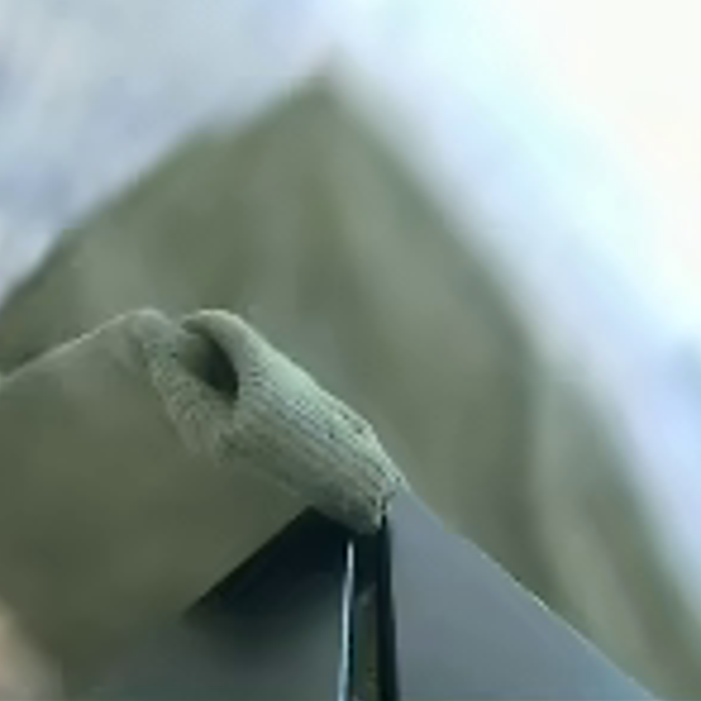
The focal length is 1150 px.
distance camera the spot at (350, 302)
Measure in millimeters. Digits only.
488

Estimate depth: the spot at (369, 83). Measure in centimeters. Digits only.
53.9

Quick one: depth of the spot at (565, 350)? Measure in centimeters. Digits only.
56.2

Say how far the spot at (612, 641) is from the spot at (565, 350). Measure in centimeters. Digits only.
13.8

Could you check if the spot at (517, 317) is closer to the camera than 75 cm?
yep

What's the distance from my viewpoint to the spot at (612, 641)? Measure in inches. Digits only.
20.4

